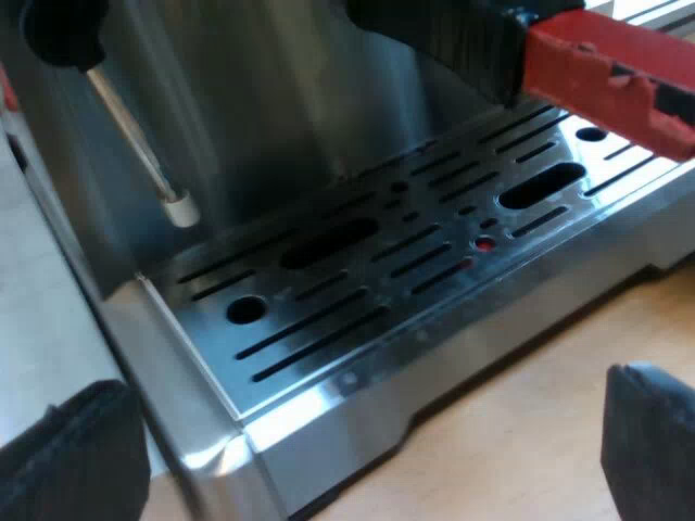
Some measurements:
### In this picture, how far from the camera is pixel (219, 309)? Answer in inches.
approximately 11.9 in

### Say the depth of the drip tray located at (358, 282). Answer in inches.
approximately 12.1 in

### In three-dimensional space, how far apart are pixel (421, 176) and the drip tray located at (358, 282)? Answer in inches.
approximately 3.7 in

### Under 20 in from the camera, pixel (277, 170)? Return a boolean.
true

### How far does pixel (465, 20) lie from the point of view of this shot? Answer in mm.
approximately 162 mm

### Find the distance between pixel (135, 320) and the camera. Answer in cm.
approximately 30.9 cm

